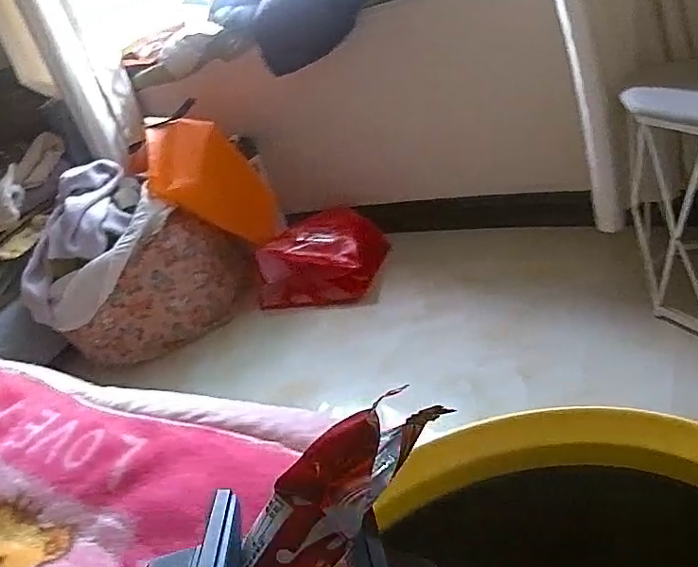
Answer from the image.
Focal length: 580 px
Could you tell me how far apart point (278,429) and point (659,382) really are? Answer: Roughly 0.805 metres
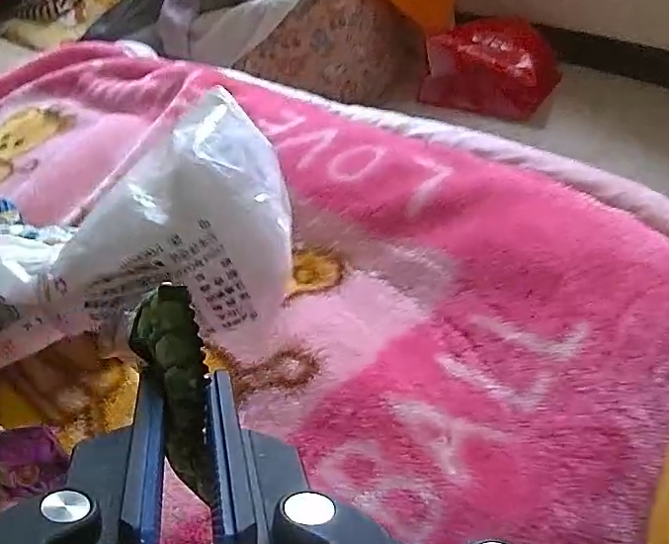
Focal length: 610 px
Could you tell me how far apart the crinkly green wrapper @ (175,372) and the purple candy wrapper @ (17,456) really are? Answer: Roughly 0.133 metres
